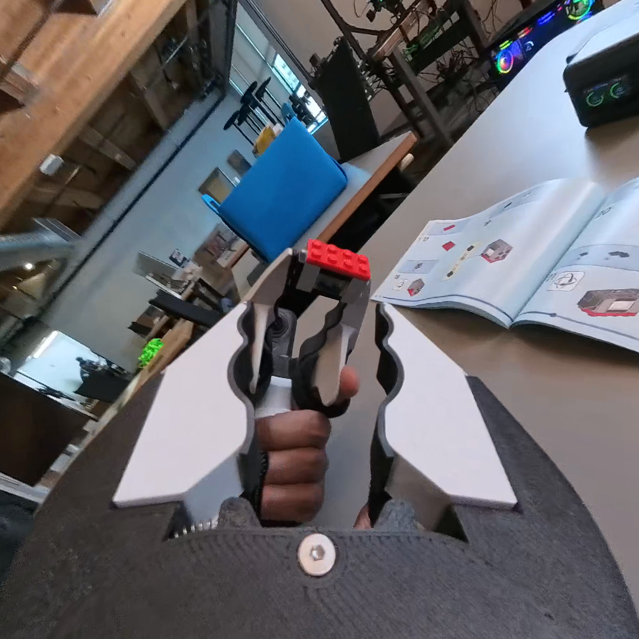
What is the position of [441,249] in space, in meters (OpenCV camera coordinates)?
(0.134, -0.076, 0.357)

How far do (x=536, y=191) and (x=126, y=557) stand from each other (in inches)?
13.14

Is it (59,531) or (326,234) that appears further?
(326,234)

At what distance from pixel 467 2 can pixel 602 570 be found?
3219 mm

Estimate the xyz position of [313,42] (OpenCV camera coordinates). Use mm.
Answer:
(-80, -3519, 4268)

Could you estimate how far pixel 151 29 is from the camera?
3.670 meters

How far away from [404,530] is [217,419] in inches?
1.87

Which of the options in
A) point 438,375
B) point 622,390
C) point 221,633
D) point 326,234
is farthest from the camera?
point 326,234

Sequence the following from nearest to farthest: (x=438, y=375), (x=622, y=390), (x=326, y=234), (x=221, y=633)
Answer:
1. (x=221, y=633)
2. (x=438, y=375)
3. (x=622, y=390)
4. (x=326, y=234)

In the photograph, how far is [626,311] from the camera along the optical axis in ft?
0.561

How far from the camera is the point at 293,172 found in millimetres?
1071

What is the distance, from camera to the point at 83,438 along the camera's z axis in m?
2.198

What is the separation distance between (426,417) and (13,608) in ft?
0.269

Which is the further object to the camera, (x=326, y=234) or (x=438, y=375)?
(x=326, y=234)

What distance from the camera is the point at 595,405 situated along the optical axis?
16.3 cm

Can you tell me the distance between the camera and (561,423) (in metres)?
0.167

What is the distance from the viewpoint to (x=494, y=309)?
0.749 feet

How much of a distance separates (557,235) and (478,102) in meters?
3.006

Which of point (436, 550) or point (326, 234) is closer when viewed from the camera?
point (436, 550)

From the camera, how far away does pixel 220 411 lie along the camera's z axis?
79mm

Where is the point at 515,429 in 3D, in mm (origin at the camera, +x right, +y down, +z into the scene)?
(48, 27, 77)

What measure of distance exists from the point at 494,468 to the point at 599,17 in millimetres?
670

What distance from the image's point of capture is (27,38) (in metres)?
2.569
